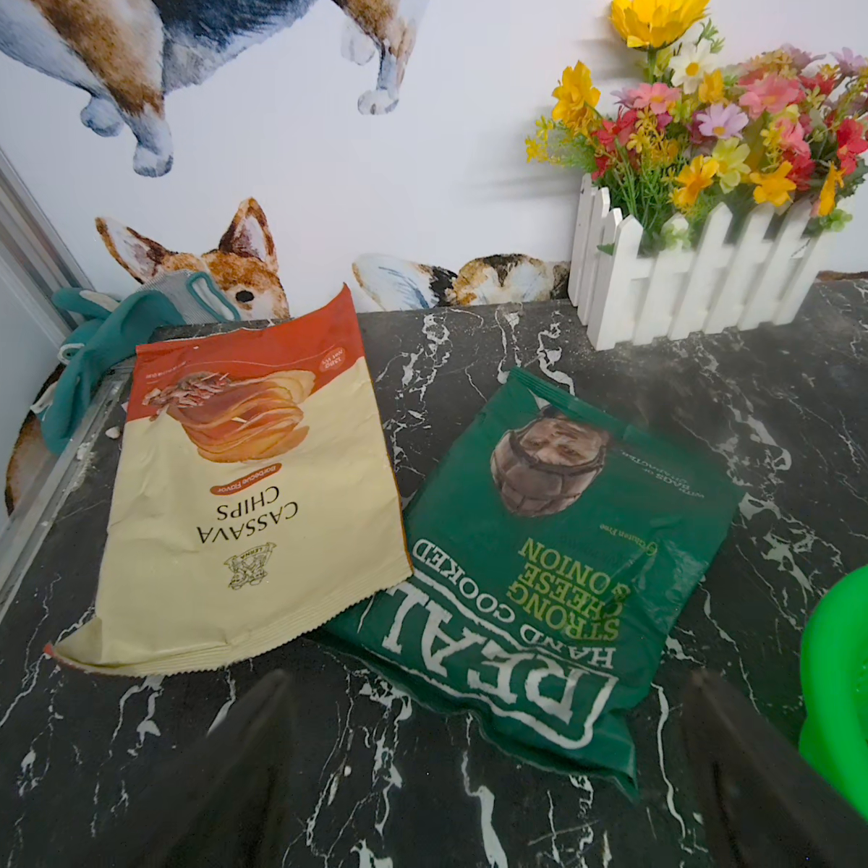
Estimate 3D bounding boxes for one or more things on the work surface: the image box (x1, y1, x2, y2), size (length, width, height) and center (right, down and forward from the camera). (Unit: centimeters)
1. green chip bag: [326, 370, 737, 796]; [22.7, 17.6, 7.2]; [7.6, 5.2, 28.9] cm
2. beige snack bag: [48, 290, 412, 675]; [27.8, 18.1, 3.7]; [-12.9, 1.1, 37.5] cm

